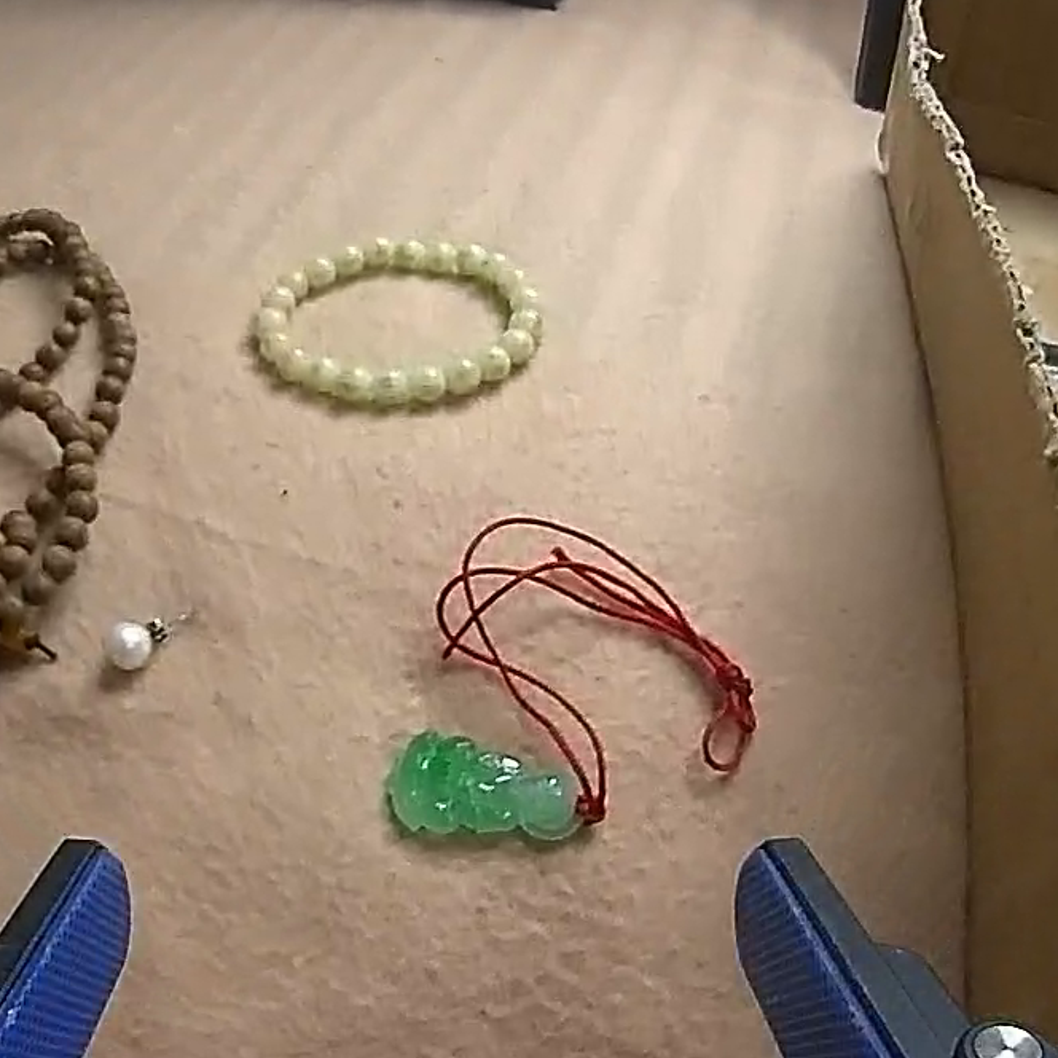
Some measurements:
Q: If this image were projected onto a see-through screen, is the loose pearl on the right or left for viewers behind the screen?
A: Right.
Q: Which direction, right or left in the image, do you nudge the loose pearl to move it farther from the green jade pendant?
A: Left.
